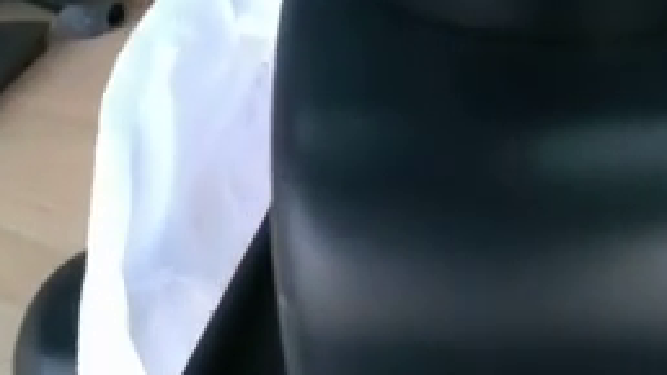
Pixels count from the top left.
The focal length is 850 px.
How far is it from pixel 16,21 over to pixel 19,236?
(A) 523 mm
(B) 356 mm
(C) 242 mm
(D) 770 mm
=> C
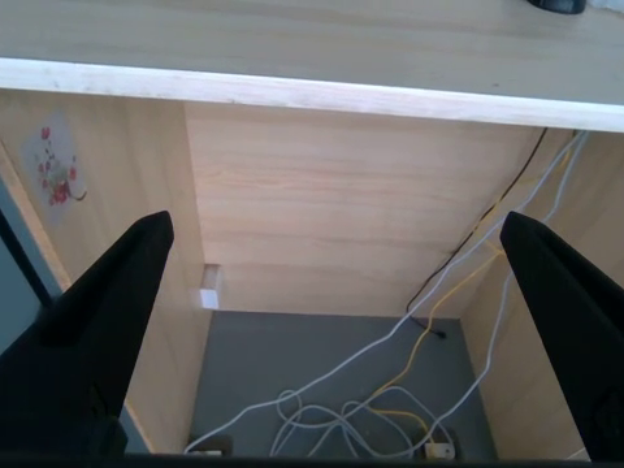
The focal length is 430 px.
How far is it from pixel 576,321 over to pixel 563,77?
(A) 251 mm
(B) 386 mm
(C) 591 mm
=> A
